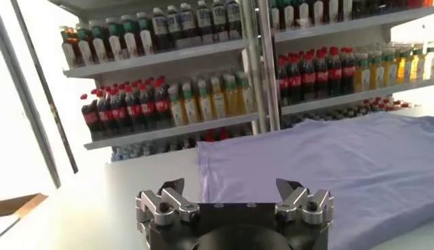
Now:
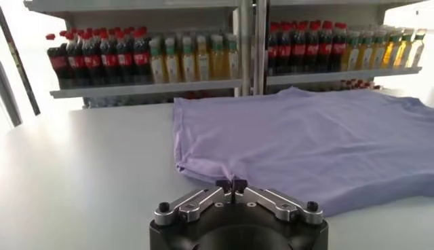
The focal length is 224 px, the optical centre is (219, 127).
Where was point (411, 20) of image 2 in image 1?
[420, 34]
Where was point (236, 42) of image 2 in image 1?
[248, 79]
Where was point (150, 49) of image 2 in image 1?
[169, 96]
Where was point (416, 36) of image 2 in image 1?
[428, 48]
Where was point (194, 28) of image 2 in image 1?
[207, 70]
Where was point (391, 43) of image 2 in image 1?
[403, 58]
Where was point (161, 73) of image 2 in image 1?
[181, 116]
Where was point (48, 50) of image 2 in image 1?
[82, 108]
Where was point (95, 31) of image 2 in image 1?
[120, 86]
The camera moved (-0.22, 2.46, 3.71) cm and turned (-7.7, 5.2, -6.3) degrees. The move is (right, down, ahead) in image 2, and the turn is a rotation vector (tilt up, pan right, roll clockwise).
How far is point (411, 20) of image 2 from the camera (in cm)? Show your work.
In image 1: (420, 34)
Lens distortion: small
With the camera's turn undone = (420, 34) rotated by (7.7, -5.2, 6.3) degrees = (406, 27)
Parallax in y = 27 - 20 = 7 px, too small to triangulate
Depth by eye ≈ 129.6 cm
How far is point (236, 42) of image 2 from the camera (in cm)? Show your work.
In image 1: (248, 79)
Lens distortion: small
With the camera's turn undone = (248, 79) rotated by (7.7, -5.2, 6.3) degrees = (235, 50)
Parallax in y = 50 - 42 = 8 px, too small to triangulate
Depth by eye ≈ 105.0 cm
